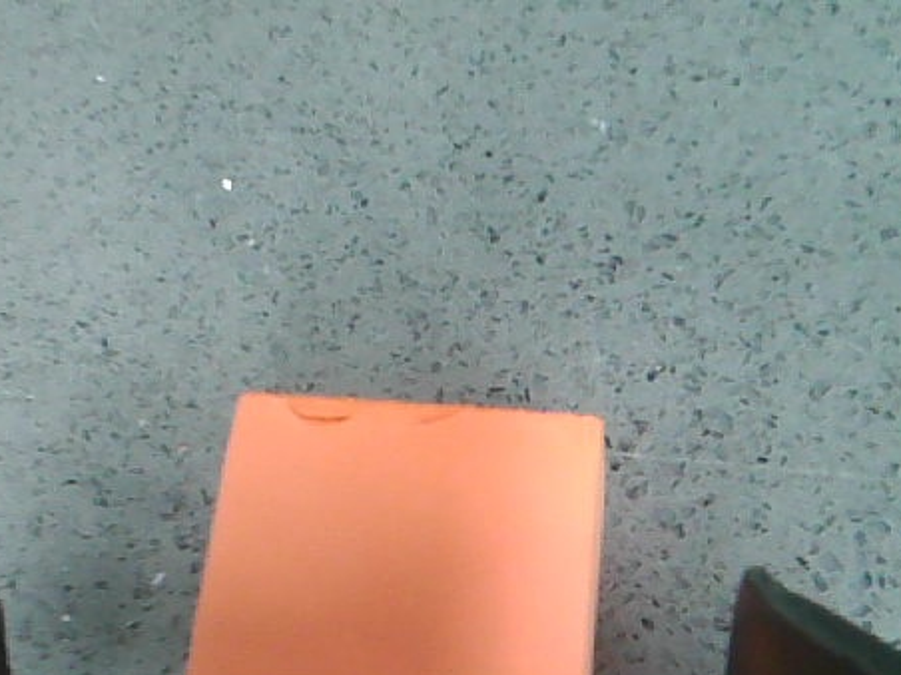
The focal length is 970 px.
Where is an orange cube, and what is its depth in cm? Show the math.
Pixel: (389, 658)
Endpoints: (205, 570), (593, 633)
Apparent span = sqrt((593 - 205)^2 + (633 - 570)^2) = 393 px
Actual span ≈ 5.9 cm
Depth = focal length * actual span / apparent span = 970 * 5.9 / 393 = 14.6 cm
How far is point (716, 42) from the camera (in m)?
0.223
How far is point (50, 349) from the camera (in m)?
0.246
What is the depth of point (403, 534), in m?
0.147
